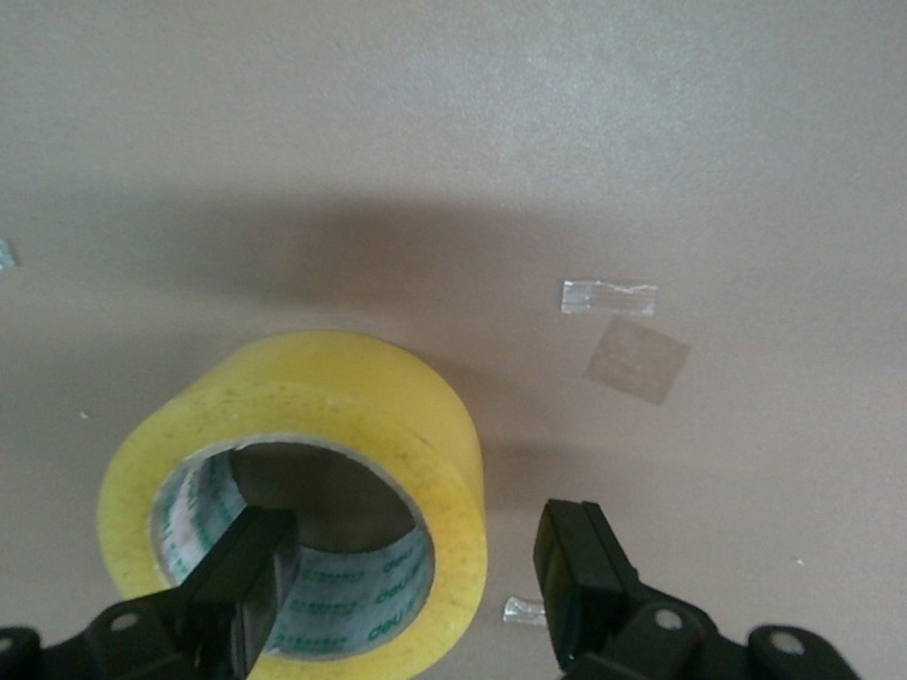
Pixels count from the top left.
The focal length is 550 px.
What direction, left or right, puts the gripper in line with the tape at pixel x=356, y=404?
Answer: left
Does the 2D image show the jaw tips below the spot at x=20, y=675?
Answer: no
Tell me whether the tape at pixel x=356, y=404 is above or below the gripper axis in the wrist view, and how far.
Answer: up: 47 mm
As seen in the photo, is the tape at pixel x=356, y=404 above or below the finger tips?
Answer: above
